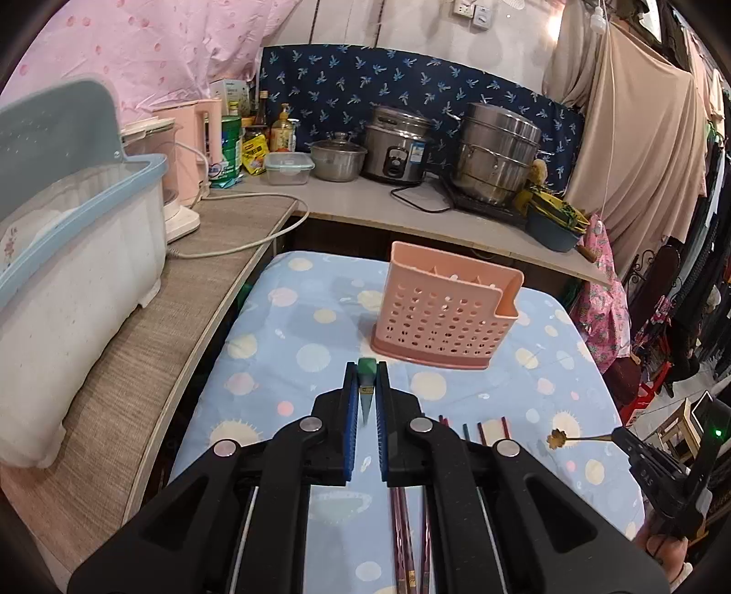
Would the point at <364, 284> be more than 1000 millimetres from the camera in this shot? Yes or no?
no
Would the point at <174, 368> be more than 200 millimetres from the camera in this shot? Yes or no?
yes
Would the point at <443, 106> be more than 1900 millimetres from the camera in this shot? Yes or no?
no
Would the point at <543, 125> be more than 520 millimetres from the camera in this shot? Yes or no?
yes
Would the point at <136, 343> be more than 100 millimetres from the camera in this shot? Yes or no?
yes
